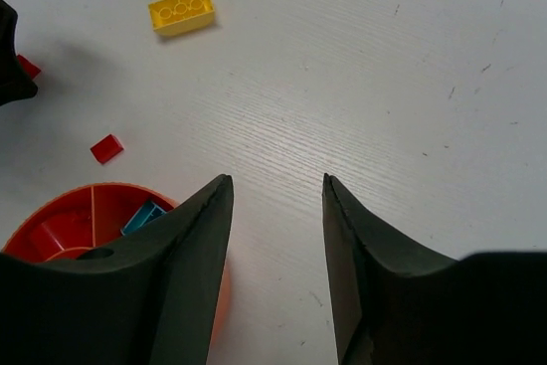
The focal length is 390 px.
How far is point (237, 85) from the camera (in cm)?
38.5
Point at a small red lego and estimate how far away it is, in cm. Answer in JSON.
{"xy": [108, 147], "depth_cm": 36.2}
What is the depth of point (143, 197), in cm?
28.8
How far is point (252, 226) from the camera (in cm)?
34.7
